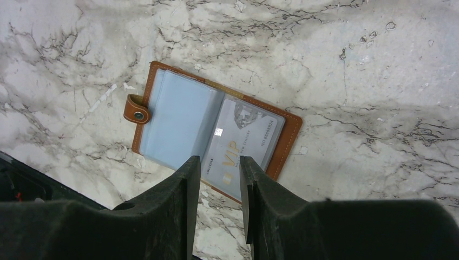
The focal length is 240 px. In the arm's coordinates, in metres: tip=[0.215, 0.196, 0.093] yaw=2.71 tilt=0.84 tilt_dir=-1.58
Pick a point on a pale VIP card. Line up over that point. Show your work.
Pale VIP card: at (243, 138)
Going straight down, the gripper lands at: (254, 142)
Gap right in the picture: about -0.010 m
Gap up in the picture: about 0.003 m
Picture right, in the arm's axes = (cos(yaw), sin(yaw)) = (cos(2.71), sin(2.71)) = (-0.908, 0.418)
Picture up, in the arm's axes = (-sin(yaw), cos(yaw)) = (-0.418, -0.908)
Move = gap right * picture right + gap up * picture up = -0.010 * (-0.908, 0.418) + 0.003 * (-0.418, -0.908) = (0.008, -0.007) m
New position = tip + move = (0.215, 0.196) + (0.008, -0.007) = (0.223, 0.189) m
Distance to move = sqrt(0.008^2 + (-0.007)^2) = 0.011 m
Lined up before moving (within 0.02 m)? 0.011 < 0.02, so yes
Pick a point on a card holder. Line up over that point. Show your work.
Card holder: at (178, 116)
Going straight down, the gripper lands at: (254, 142)
Gap right in the picture: about -0.076 m
Gap up in the picture: about 0.021 m
Picture right, in the arm's axes = (cos(yaw), sin(yaw)) = (cos(2.71), sin(2.71)) = (-0.908, 0.418)
Picture up, in the arm's axes = (-sin(yaw), cos(yaw)) = (-0.418, -0.908)
Move = gap right * picture right + gap up * picture up = -0.076 * (-0.908, 0.418) + 0.021 * (-0.418, -0.908) = (0.060, -0.051) m
New position = tip + move = (0.215, 0.196) + (0.060, -0.051) = (0.275, 0.145) m
Distance to move = sqrt(0.060^2 + (-0.051)^2) = 0.079 m
Lined up before moving (within 0.02 m)? 0.079 >= 0.02, so no
